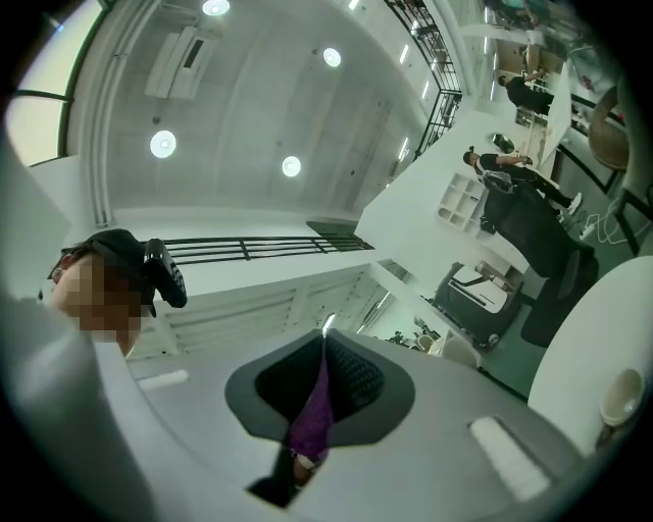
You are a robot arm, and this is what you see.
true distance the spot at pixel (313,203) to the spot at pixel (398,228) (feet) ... 10.0
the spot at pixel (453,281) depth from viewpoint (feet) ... 5.5
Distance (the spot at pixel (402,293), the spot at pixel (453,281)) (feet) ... 3.3
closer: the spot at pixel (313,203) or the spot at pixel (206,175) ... spot at pixel (206,175)
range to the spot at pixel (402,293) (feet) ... 8.5
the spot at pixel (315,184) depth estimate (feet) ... 16.0
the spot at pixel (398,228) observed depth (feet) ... 11.2
